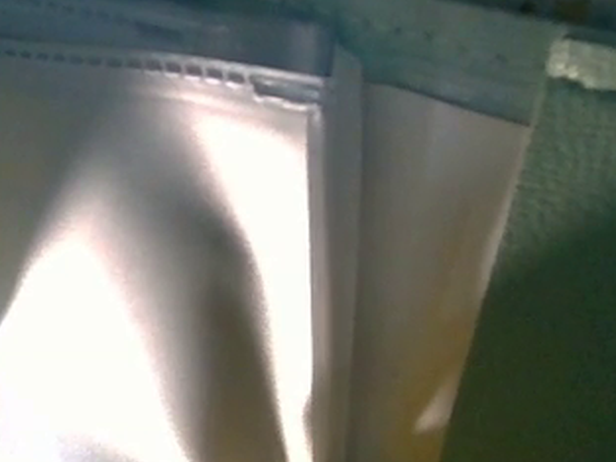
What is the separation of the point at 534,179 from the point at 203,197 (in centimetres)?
3.1

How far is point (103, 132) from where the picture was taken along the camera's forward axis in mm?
79

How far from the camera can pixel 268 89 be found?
0.224 ft

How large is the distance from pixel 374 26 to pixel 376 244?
0.063 feet

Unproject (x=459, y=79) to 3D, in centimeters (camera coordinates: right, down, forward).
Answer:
(1.2, -1.2, 6.5)

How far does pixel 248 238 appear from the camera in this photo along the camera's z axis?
0.076 m

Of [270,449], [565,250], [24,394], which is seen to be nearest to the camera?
[565,250]

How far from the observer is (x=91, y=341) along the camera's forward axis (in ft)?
0.310

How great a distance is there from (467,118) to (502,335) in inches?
0.74

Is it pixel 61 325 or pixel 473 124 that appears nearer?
pixel 473 124

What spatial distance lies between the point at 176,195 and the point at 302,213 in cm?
1.4

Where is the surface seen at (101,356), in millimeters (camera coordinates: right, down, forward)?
(-26, 16, 95)

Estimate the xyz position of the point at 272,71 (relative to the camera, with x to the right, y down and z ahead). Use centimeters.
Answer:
(-0.3, -1.4, 6.7)

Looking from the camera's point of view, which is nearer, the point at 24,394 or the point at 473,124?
the point at 473,124

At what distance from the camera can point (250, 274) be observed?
3.06 inches

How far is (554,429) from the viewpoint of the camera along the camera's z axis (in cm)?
7.0

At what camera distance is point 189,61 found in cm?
7.1

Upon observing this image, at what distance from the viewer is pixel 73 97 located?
0.079 m

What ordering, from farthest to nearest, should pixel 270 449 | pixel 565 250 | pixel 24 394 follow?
pixel 24 394 → pixel 270 449 → pixel 565 250

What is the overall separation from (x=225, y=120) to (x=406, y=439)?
0.037 meters

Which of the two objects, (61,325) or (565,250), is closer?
(565,250)

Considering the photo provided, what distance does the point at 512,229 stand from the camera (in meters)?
0.065
